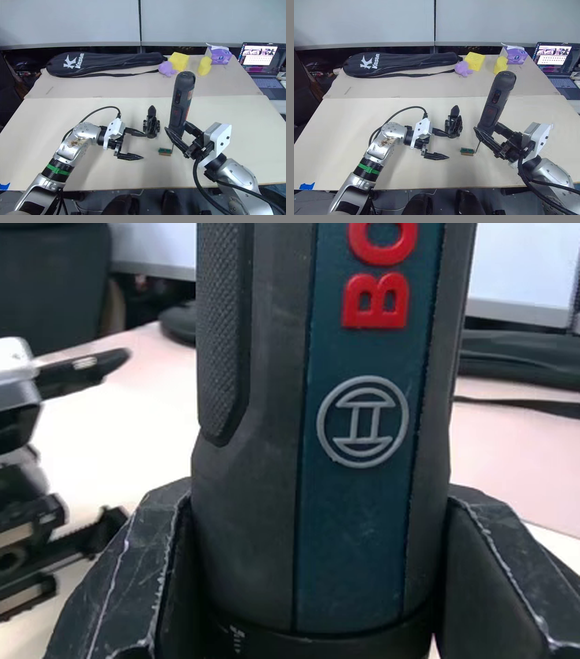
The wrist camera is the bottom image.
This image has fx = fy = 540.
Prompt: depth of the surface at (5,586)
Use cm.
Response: 21.9 cm

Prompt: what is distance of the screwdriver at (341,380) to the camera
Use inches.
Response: 2.5 in

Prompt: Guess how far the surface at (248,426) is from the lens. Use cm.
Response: 6.6 cm

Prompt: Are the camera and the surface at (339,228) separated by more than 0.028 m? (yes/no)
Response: yes

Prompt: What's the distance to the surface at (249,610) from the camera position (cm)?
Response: 7.4 cm

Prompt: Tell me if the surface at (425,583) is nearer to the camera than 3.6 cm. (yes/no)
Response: no

